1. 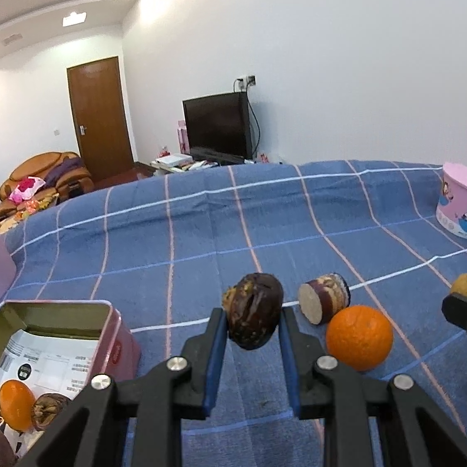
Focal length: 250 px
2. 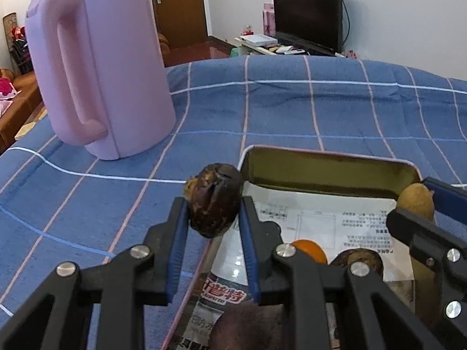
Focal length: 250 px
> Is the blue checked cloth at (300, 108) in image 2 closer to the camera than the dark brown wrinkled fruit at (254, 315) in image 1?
no
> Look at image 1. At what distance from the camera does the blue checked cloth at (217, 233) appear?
30.0 centimetres
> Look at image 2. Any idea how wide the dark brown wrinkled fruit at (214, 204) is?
2.7 centimetres
